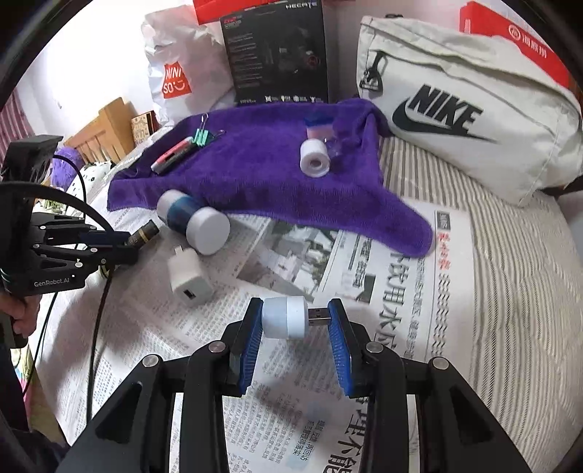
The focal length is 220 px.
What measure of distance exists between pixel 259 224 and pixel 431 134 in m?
0.237

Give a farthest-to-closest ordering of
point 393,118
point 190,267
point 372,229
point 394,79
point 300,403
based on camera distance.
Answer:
point 393,118 → point 394,79 → point 372,229 → point 190,267 → point 300,403

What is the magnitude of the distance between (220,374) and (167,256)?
15.4 cm

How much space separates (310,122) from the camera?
0.242m

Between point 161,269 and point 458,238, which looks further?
point 161,269

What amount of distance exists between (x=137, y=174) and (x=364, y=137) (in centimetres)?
31.0

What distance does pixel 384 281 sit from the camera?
146 millimetres

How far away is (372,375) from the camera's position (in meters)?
0.064

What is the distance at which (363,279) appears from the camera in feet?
0.490

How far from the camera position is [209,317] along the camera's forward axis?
143 millimetres

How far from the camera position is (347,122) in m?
0.268

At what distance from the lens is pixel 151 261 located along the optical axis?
0.180m

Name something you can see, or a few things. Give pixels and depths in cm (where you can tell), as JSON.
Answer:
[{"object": "black box", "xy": [277, 55], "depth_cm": 30.3}, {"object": "Miniso bag", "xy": [175, 73], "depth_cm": 30.3}, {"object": "small white USB night light", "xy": [288, 317], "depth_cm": 10.3}, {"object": "white Nike bag", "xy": [466, 109]}]

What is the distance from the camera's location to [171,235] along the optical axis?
0.198m

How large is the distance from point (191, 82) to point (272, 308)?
1.546 feet

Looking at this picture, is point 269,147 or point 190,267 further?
point 269,147

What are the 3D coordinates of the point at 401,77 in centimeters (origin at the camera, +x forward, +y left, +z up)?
(20.1, -13.5, 21.7)

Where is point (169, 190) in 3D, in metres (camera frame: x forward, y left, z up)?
(0.200, 0.131, 0.059)
